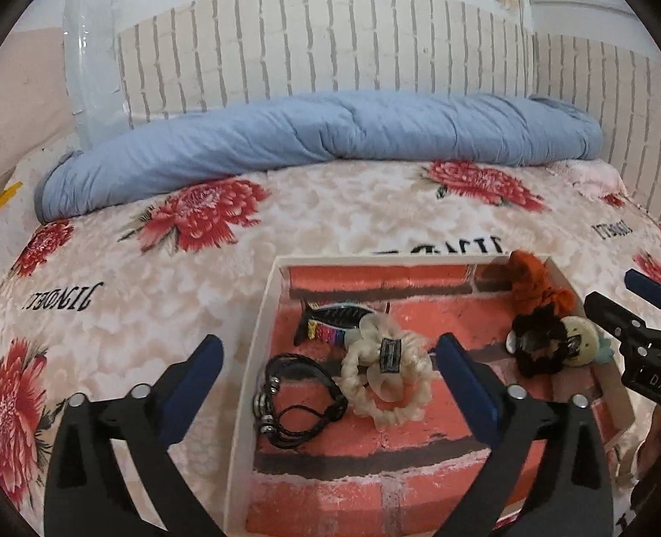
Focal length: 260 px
I'd like the distance from the camera to the cream scrunchie at pixel <388, 376>. Report lengths in centimetres. 17.6
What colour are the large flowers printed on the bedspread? The large flowers are red.
Camera distance of the shallow white tray at pixel <260, 333>? Report lengths in centimetres. 19.2
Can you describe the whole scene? A shallow, pale-rimmed tray with a brick-pattern base sits on a floral bedspread, holding scrunchies, dark bands and other small accessories. A rolled blue quilt lies across the back of the bed in front of a striped surface. Black gripper fingers with dark blue pads reach in from the bottom, and parts of another gripper show at the right.
camera to the rolled blue duvet at pixel <328, 133> distance pls
Report lengths in centimetres. 51.3
Say whether the point at <195, 106> is located less than 60 cm from the camera that shot this. Return a boolean. false
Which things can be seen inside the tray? The tray holds a cream scrunchie, a rust-orange scrunchie, dark looped bands with metallic beads, a black fuzzy band, a dark item with a multicoloured patch, and a pale round piece.
